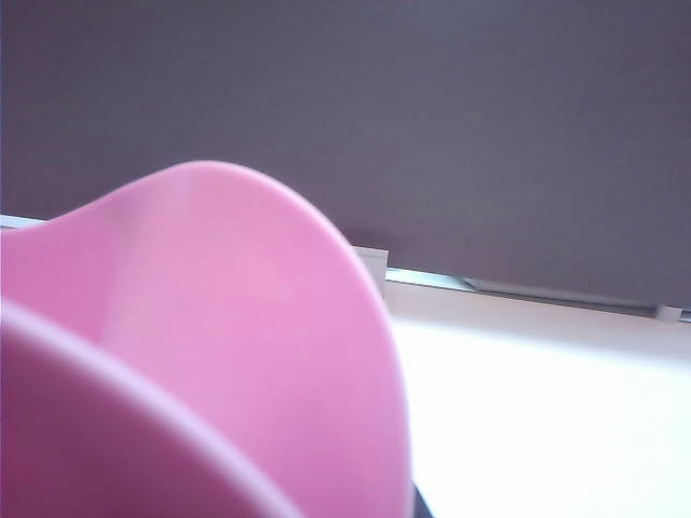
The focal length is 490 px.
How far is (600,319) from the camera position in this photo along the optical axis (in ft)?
1.84

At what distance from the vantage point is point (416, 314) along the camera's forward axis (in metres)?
0.53

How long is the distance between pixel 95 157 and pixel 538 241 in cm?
54.6

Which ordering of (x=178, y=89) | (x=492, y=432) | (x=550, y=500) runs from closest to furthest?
(x=550, y=500) → (x=492, y=432) → (x=178, y=89)

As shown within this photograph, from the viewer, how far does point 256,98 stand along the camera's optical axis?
1.822 feet

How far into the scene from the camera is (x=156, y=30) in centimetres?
54.7

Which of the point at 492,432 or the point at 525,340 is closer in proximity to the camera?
the point at 492,432

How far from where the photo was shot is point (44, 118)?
1.995ft

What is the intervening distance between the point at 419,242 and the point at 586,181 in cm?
19.0

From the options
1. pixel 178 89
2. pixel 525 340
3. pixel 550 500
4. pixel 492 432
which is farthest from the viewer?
pixel 178 89

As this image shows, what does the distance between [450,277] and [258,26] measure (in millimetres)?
374

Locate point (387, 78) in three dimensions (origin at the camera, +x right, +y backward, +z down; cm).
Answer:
(3.8, -52.3, -19.1)

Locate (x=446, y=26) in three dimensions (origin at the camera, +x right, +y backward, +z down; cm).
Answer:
(9.5, -49.6, -23.2)

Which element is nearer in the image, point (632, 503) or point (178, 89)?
point (632, 503)

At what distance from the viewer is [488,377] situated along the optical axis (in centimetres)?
42.8

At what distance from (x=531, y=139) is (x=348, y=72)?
208 mm

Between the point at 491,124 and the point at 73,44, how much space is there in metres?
0.48

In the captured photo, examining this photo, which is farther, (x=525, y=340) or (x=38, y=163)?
(x=38, y=163)

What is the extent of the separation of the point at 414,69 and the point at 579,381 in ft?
1.13

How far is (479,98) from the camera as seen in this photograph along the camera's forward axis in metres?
0.52

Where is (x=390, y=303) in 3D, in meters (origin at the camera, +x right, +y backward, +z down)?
(0.043, -0.552, 0.052)

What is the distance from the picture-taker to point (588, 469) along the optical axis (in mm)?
330

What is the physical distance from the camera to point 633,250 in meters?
0.55
